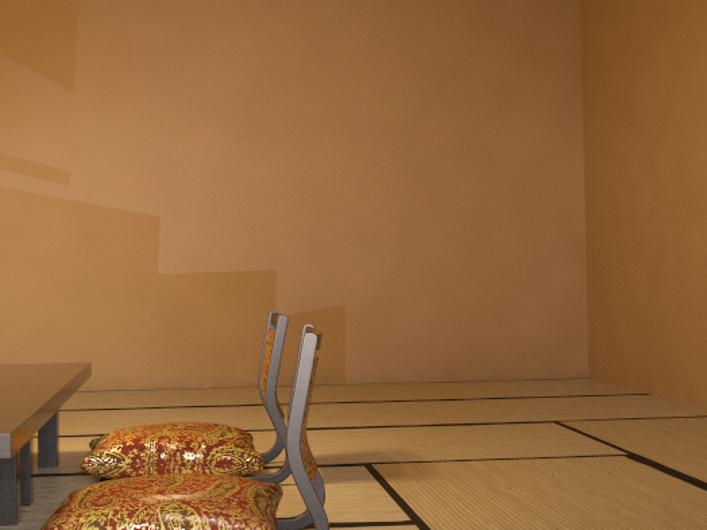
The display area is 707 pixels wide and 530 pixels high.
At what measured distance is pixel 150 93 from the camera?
7045 mm

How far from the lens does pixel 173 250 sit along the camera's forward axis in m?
7.06

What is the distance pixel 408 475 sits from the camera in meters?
4.00

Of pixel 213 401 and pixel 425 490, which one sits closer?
pixel 425 490

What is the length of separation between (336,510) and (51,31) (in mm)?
4450

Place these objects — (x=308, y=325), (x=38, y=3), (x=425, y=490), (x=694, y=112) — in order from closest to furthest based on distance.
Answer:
(x=308, y=325)
(x=425, y=490)
(x=694, y=112)
(x=38, y=3)

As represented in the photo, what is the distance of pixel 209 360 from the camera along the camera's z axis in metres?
7.08

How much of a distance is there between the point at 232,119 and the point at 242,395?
1.67 m

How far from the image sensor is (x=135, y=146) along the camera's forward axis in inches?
277

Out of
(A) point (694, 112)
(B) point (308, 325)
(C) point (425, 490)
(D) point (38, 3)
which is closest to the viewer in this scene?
(B) point (308, 325)

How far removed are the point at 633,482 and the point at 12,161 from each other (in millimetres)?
4429

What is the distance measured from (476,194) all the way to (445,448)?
2966mm

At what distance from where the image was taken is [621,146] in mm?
6748

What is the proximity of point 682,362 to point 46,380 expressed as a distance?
3.45m

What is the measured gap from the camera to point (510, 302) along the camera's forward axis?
7.33m

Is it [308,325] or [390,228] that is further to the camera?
[390,228]

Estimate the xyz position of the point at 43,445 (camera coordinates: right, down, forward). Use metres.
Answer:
(-1.10, 0.64, 4.25)

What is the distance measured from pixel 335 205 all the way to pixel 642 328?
193 cm

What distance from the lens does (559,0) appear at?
7380 millimetres

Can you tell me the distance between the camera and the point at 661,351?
245 inches

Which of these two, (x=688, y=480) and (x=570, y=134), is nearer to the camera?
(x=688, y=480)

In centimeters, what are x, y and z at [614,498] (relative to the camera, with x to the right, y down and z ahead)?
(77, 69, 357)

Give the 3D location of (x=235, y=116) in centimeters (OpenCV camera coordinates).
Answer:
(-71, -89, 711)
